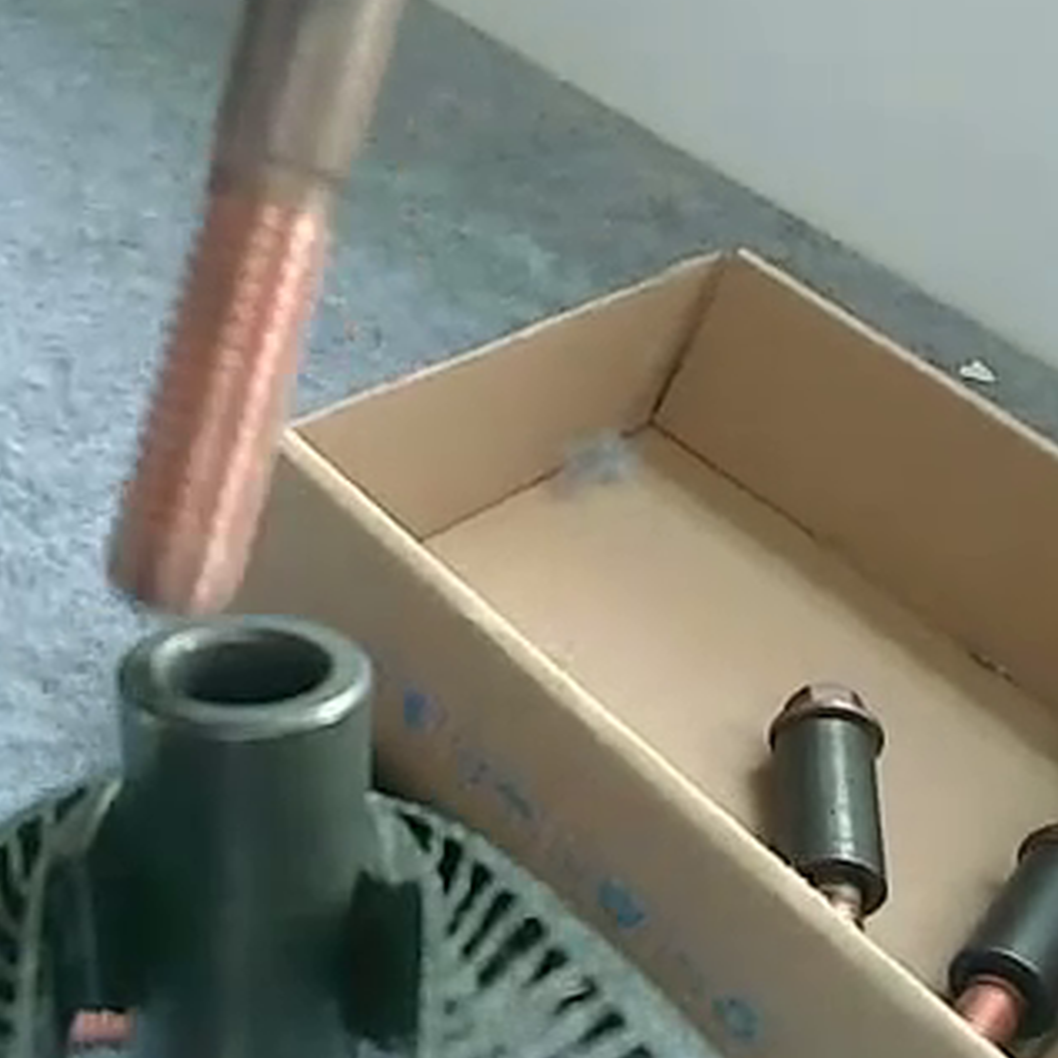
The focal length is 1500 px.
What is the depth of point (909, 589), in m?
0.34
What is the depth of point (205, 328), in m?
0.09
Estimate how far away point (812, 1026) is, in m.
0.21
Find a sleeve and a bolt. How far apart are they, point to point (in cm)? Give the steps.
Sleeve: pixel (238, 872), depth ≈ 10.1 cm
Bolt: pixel (248, 302), depth ≈ 9.1 cm
Offset across the image ≈ 3.7 cm
Depth offset = 10.1 - 9.1 = 1.0 cm
Distance = sqrt(offset across the image^2 + depth offset^2) = sqrt(3.7^2 + 1.0^2) = 3.8 cm
